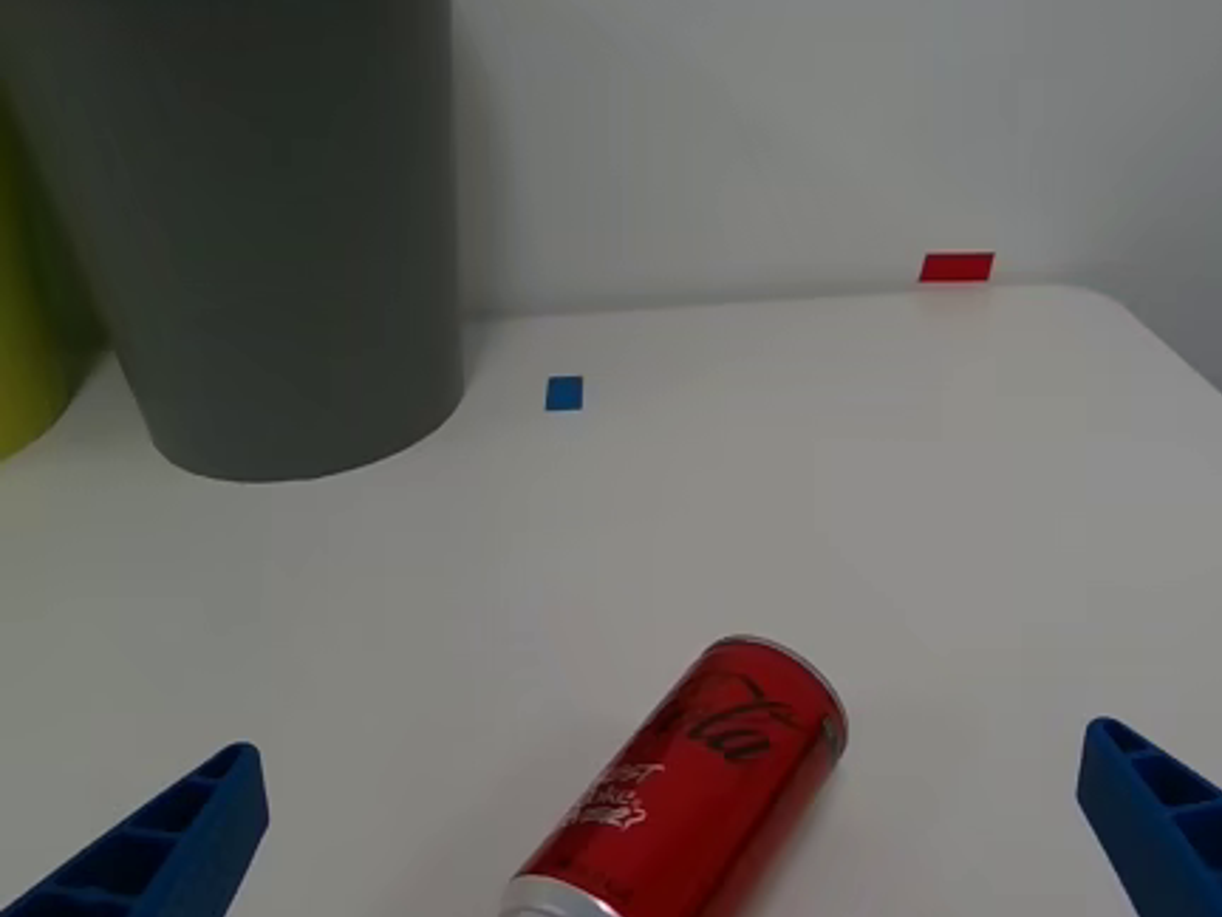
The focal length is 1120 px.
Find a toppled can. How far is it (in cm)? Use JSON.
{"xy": [683, 836], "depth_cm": 27.3}
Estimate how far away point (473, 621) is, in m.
0.42
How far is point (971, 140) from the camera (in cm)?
64.5
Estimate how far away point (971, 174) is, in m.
0.66
